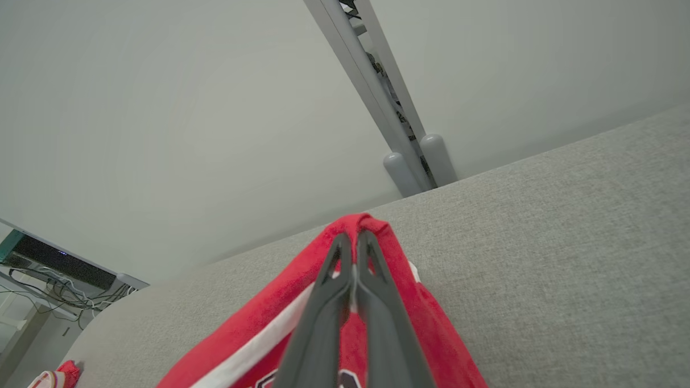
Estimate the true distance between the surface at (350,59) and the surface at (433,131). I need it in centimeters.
About 17.8 centimeters
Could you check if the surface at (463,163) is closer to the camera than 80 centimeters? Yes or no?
Yes
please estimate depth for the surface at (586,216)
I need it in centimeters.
About 16.2 centimeters
